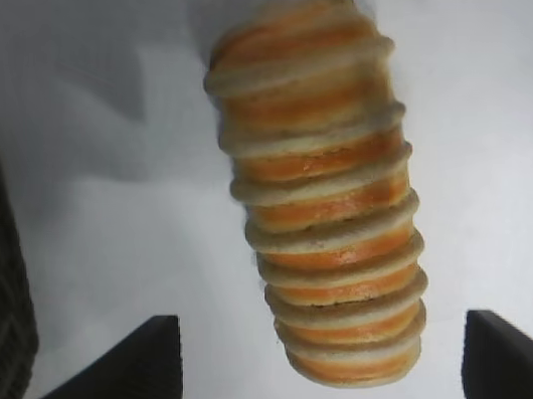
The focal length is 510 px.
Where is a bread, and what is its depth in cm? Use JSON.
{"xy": [319, 149], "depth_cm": 14.5}
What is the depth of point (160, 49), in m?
0.18
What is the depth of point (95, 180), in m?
0.19
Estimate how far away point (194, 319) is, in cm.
21.4
